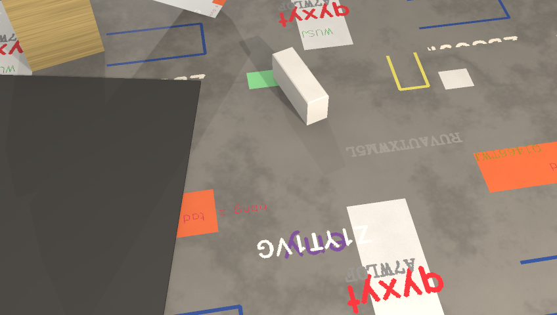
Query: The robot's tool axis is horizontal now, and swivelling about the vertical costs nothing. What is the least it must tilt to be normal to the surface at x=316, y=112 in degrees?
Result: 0
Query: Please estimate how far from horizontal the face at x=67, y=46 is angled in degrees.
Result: 90
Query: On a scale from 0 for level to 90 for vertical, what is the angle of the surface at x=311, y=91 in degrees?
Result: 0
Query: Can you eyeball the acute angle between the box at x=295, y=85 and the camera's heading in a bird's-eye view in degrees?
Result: 26
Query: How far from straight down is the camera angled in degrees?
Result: 37
